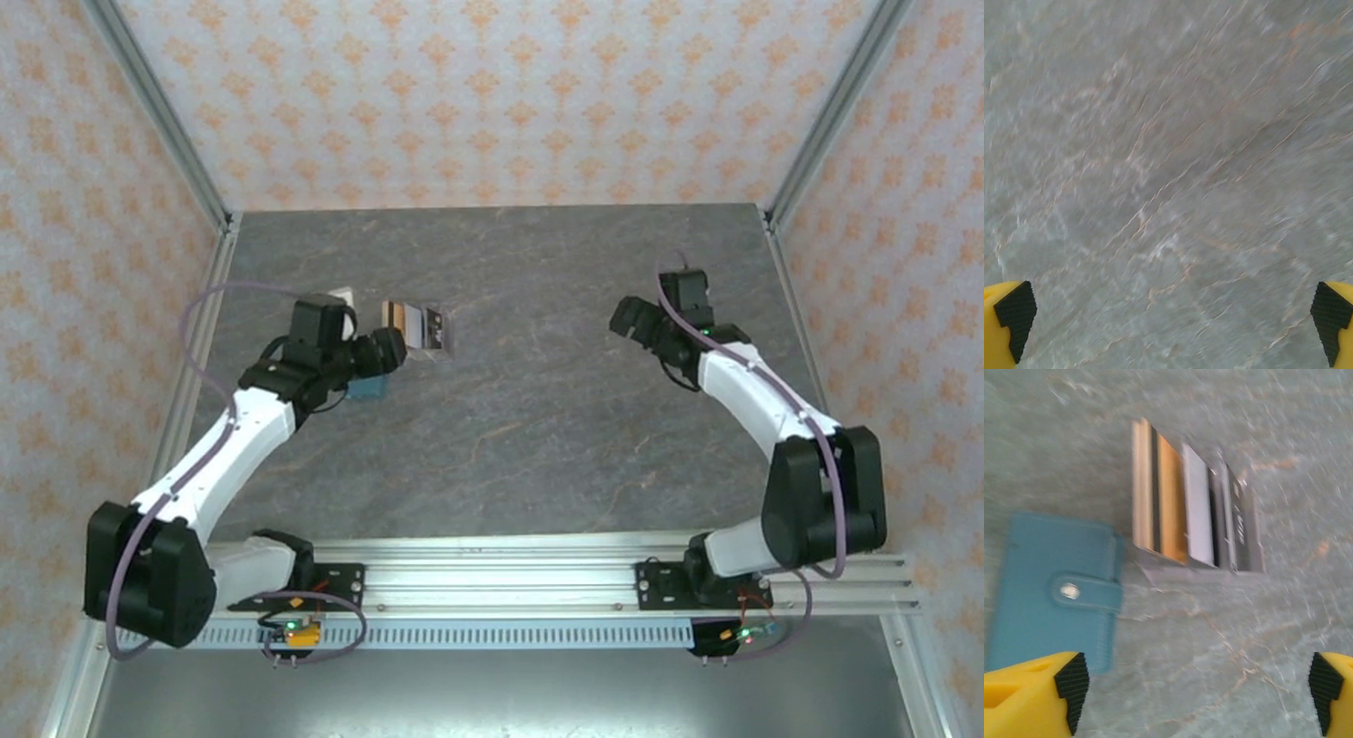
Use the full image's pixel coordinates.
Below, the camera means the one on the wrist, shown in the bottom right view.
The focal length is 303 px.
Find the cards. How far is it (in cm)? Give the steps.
Position in the image: (1194, 507)
Opposite edges: (1194, 451), (1201, 561)
Span in the image = √((1201 - 1194)² + (561 - 451)²) = 110 px
Actual span ≈ 8.2 cm
Depth = focal length × actual span / span in the image = 303 × 8.2 / 110 = 22.6 cm
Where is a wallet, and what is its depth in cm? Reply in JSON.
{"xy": [1052, 592], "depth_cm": 19.5}
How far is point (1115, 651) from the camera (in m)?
0.222
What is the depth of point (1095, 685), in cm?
21.2
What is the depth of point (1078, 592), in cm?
20.0
